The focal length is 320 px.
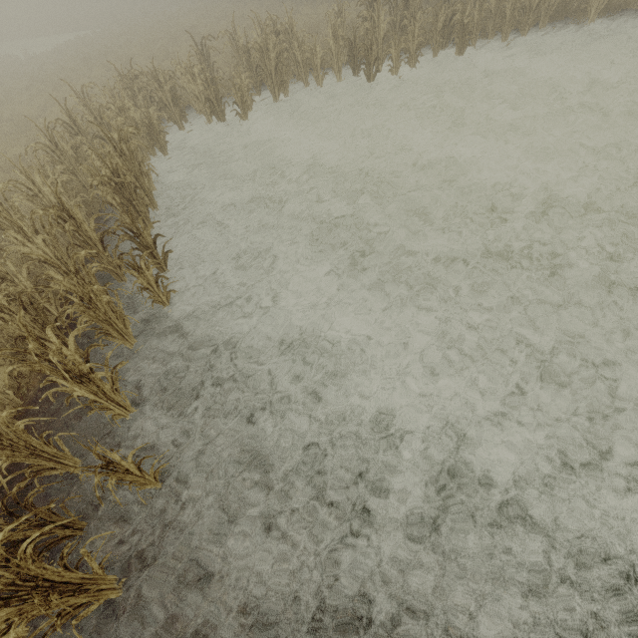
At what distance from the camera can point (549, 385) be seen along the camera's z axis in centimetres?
392

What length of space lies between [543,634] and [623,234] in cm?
574

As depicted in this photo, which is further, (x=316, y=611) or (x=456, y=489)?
(x=456, y=489)

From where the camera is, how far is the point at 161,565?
3342 mm

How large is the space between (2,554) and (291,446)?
8.27ft

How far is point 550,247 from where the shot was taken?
209 inches

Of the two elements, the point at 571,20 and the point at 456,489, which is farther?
the point at 571,20

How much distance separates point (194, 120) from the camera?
11273 mm

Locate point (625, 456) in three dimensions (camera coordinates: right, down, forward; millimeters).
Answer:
(3223, 1441, 3354)

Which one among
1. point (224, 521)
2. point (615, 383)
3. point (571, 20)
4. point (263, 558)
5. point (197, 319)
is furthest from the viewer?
point (571, 20)

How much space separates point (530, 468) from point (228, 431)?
3512 millimetres

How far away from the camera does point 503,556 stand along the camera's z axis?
2998mm

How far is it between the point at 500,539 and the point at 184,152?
11.5 m

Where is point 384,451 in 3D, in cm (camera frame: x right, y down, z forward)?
(76, 154, 372)

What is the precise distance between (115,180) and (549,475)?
8.31 m

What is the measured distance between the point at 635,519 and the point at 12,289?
313 inches

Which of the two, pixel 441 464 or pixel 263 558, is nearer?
pixel 263 558

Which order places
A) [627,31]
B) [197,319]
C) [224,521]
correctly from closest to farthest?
[224,521]
[197,319]
[627,31]

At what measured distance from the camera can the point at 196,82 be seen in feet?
32.1

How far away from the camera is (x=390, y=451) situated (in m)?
3.71

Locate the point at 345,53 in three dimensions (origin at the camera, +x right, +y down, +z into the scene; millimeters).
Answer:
(974, -9799, 11766)

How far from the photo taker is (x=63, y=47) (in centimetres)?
2639

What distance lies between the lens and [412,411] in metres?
3.96
